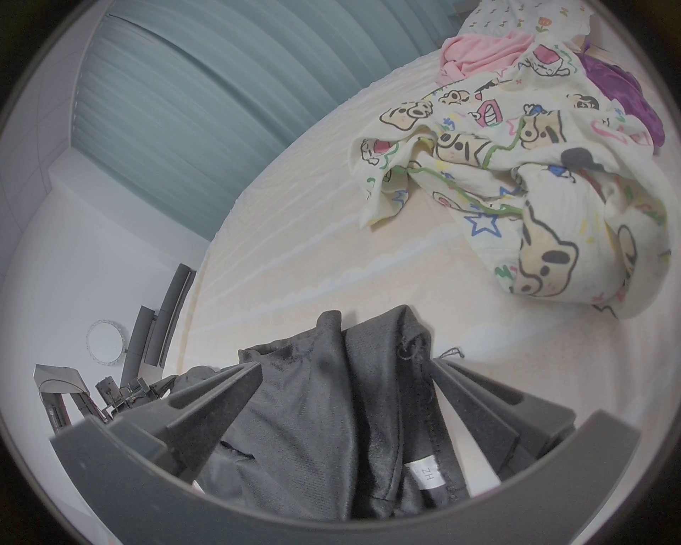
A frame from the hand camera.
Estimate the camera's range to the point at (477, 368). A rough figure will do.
~0.08 m

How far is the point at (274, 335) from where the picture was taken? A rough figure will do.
~0.20 m

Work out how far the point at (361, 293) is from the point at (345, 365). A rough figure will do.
~0.06 m

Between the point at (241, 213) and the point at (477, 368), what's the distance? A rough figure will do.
~0.91 m

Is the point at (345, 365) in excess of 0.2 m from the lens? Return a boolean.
false

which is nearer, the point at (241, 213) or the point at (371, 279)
the point at (371, 279)

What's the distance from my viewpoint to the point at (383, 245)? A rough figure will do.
~0.16 m

